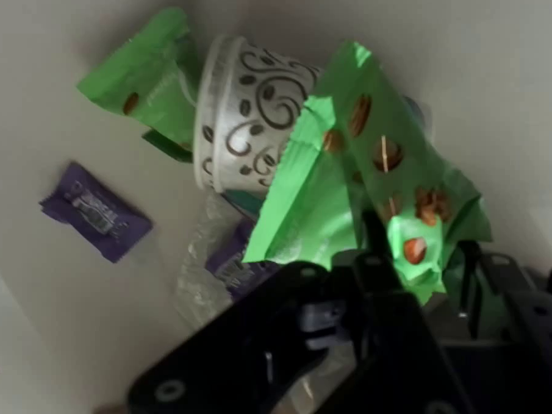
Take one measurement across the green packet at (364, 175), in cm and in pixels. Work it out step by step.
Real size ~ 7.7 cm
Edges: (287, 146), (489, 223)
Size in the image = sqrt((489 - 287)**2 + (223 - 146)**2) = 216 px
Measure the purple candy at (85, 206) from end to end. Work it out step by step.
Real size ~ 7.2 cm
Edges: (57, 185), (134, 244)
Size in the image = sqrt((134 - 57)**2 + (244 - 185)**2) = 97 px
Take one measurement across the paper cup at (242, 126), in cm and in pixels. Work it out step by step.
Real size ~ 8.0 cm
Edges: (216, 190), (273, 52)
Size in the image = sqrt((273 - 216)**2 + (190 - 52)**2) = 149 px
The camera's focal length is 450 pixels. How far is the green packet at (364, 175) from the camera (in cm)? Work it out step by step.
Depth = focal length * real size / size in the image = 450 * 7.7 / 216 = 16.0 cm
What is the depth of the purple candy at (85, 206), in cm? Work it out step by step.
Depth = focal length * real size / size in the image = 450 * 7.2 / 97 = 33.4 cm
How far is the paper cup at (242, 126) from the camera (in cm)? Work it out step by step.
Depth = focal length * real size / size in the image = 450 * 8.0 / 149 = 24.2 cm
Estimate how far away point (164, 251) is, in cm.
36.1
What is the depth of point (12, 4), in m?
0.295
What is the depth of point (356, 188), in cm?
16.7
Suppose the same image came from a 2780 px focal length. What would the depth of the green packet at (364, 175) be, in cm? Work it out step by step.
Depth = focal length * real size / size in the image = 2780 * 7.7 / 216 = 99.1 cm
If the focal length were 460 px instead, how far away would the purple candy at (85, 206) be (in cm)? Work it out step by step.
Depth = focal length * real size / size in the image = 460 * 7.2 / 97 = 34.1 cm
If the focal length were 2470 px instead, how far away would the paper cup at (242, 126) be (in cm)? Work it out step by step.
Depth = focal length * real size / size in the image = 2470 * 8.0 / 149 = 132.6 cm
